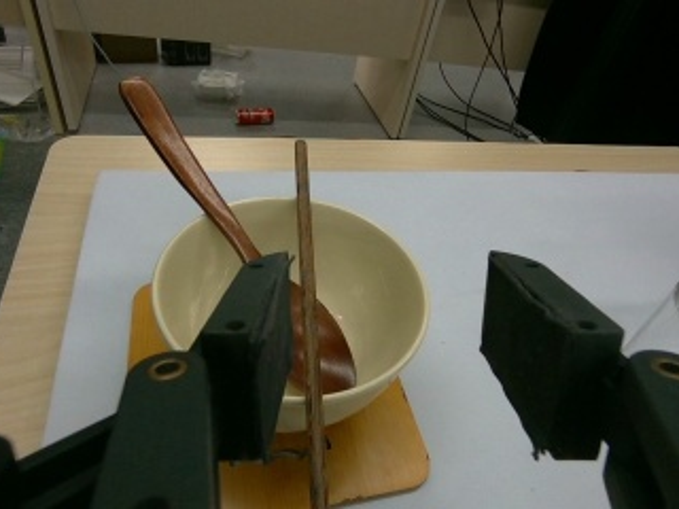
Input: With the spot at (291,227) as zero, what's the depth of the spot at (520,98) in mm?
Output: 1432 millimeters
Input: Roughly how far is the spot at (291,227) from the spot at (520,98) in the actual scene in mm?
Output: 1691 millimeters
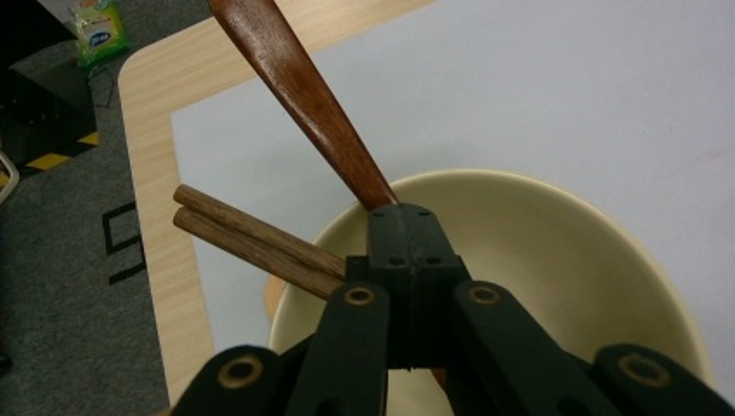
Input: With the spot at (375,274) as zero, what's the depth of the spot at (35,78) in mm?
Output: 1096 millimeters
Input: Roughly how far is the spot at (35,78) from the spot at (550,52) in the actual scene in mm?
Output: 1531 millimeters
